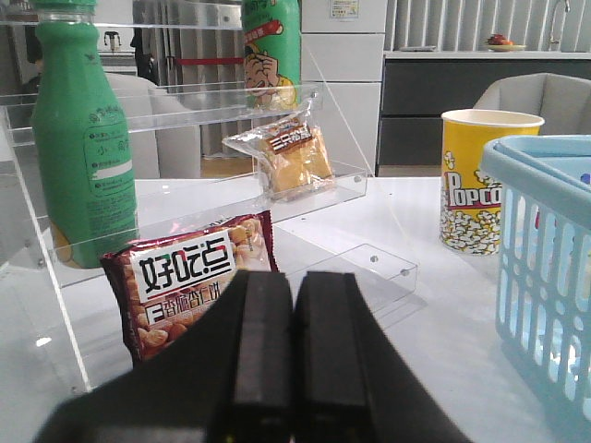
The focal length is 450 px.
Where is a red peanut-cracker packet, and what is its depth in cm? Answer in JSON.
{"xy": [167, 281], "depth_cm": 33.4}
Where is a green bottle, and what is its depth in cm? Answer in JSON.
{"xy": [80, 136], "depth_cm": 32.1}
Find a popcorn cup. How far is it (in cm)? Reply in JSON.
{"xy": [471, 194], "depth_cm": 57.3}
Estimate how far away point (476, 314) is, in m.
0.473
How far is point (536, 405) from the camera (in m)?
0.355
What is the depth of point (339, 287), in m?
0.106
